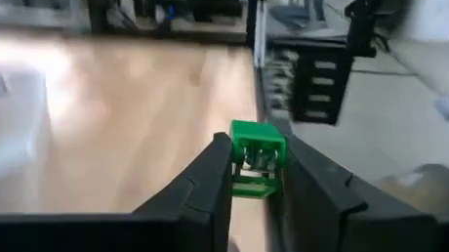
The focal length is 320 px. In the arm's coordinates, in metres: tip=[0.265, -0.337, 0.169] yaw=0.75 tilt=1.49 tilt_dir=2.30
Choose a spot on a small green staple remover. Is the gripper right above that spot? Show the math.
Small green staple remover: pixel (254, 158)
Where the gripper would land: (257, 149)
Error right in the picture ≈ -0.002 m
Error up in the picture ≈ -0.010 m
Picture right, in the arm's axes = (cos(yaw), sin(yaw)) = (cos(0.75), sin(0.75)) = (0.732, 0.682)
Picture up, in the arm's axes = (-sin(yaw), cos(yaw)) = (-0.682, 0.732)
Move = error right · picture right + error up · picture up = -0.002 · (0.732, 0.682) + (-0.010) · (-0.682, 0.732) = (0.005, -0.009) m
New position = tip + move = (0.265, -0.337) + (0.005, -0.009) = (0.270, -0.346) m
Length of the move = √(0.005² + (-0.009)²) = 0.010 m
Lined up (within 0.02 m)? 0.010 < 0.02, so yes
